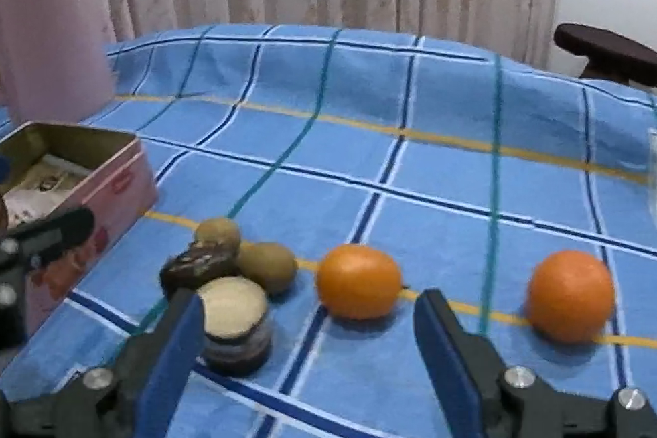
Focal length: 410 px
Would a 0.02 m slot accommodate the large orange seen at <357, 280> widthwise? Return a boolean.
false
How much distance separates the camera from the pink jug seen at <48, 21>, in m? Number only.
0.337
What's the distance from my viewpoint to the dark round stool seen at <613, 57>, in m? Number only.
1.380
